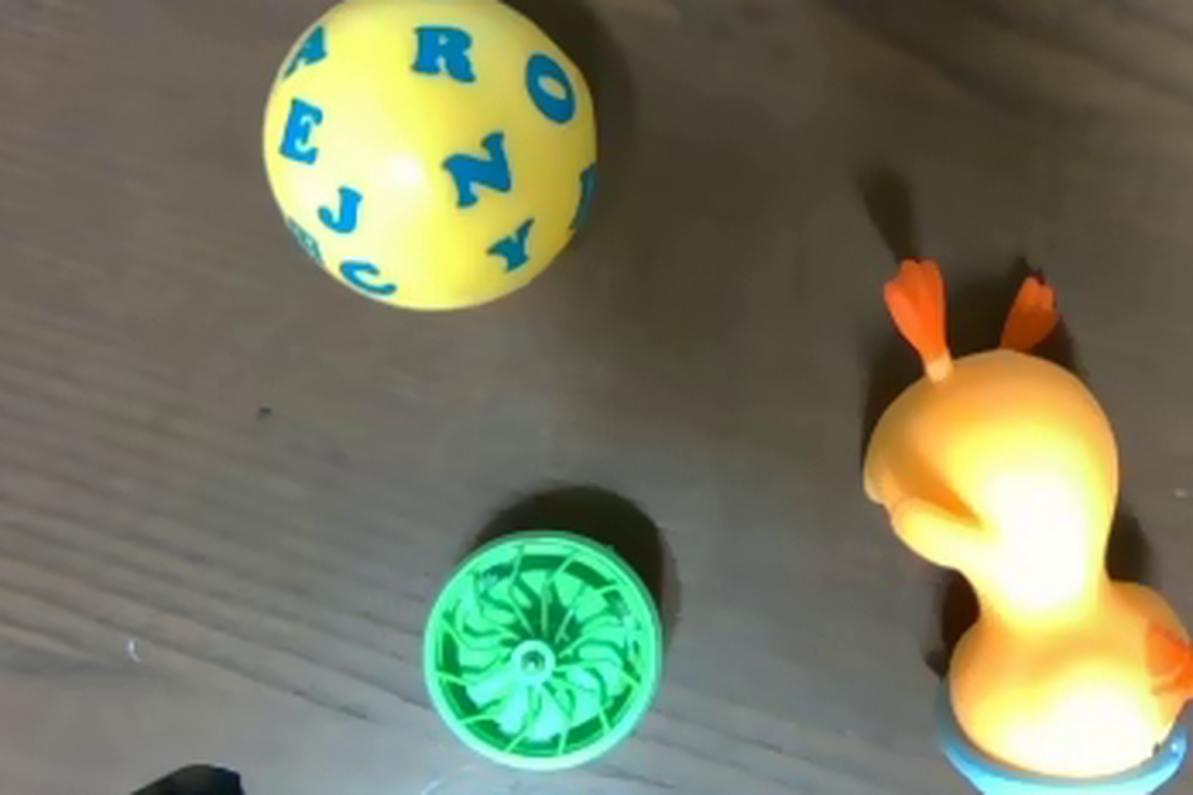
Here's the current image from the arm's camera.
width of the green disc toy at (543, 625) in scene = 5 cm
